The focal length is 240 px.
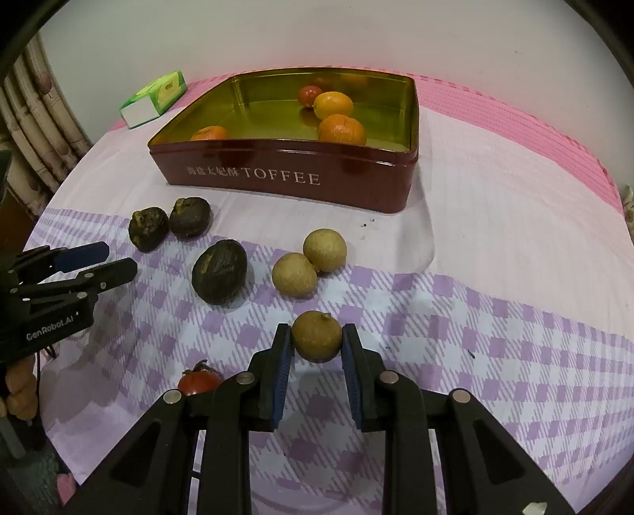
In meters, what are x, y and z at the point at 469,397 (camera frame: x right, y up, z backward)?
(0.052, -0.043, -0.062)

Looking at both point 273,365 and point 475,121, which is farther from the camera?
point 475,121

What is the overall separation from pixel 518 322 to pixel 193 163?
27.0 cm

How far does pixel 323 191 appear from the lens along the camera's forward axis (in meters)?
0.16

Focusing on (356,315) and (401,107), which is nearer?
(356,315)

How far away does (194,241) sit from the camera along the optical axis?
0.17 m

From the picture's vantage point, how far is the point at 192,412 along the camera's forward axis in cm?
6.3

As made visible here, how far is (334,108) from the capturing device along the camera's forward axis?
8.00 inches

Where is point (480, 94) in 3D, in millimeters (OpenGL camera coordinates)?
(283, 298, -264)

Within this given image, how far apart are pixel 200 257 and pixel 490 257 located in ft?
0.63

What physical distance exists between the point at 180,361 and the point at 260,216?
11.4cm

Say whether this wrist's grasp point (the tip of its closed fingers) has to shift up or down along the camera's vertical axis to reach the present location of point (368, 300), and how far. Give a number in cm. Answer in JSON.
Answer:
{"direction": "up", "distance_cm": 1.9}

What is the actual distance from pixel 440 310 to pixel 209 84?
1.849ft

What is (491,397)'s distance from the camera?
98mm

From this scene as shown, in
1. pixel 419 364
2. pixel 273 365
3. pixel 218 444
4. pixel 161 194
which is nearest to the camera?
pixel 218 444

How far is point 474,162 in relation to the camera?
186 mm

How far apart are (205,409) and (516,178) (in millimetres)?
301

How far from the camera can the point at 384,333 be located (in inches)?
4.93

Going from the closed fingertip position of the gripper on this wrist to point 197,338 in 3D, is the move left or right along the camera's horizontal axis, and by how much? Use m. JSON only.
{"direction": "left", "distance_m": 0.073}

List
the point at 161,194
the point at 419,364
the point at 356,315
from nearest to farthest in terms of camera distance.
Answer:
the point at 419,364 < the point at 356,315 < the point at 161,194

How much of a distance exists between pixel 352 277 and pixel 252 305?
0.201 ft

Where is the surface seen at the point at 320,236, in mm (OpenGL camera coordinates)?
(3, 18, -133)

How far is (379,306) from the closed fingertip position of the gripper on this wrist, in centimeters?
3.8

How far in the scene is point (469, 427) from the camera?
0.05 m

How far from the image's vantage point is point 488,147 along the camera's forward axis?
0.655 ft

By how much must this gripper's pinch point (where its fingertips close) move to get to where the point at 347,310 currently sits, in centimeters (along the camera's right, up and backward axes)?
(1.7, 1.3, -0.4)

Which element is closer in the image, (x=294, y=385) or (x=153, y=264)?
(x=294, y=385)
